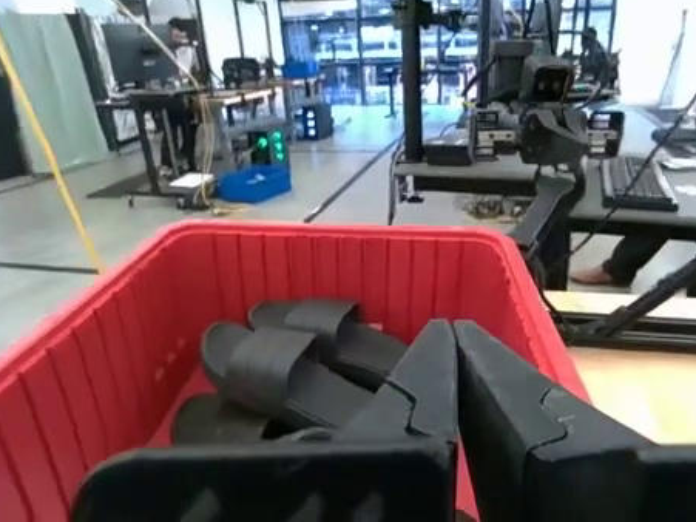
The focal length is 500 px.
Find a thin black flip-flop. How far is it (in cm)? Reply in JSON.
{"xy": [264, 369], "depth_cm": 49.0}
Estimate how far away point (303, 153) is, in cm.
574.6
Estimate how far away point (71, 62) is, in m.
5.055
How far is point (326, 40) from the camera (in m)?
5.750
